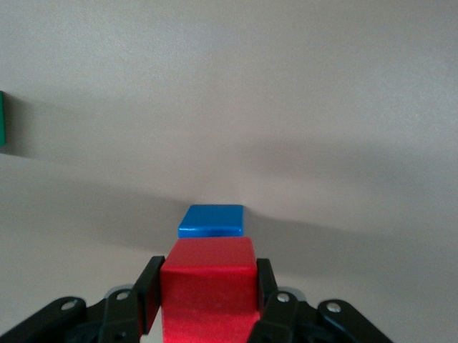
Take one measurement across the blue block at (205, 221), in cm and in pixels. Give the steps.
Real size ≈ 5.0 cm
Opposite edges: (181, 221), (243, 221)
Size in the image = 243 − 181 = 62 px
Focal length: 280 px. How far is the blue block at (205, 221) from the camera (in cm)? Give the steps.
Distance = focal length × real size / size in the image = 280 × 5.0 / 62 = 22.6 cm
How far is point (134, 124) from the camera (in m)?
0.242
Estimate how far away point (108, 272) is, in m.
0.281
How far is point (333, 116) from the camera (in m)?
0.230
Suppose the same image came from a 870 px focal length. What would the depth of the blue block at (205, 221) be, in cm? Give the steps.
Distance = focal length × real size / size in the image = 870 × 5.0 / 62 = 70.2 cm
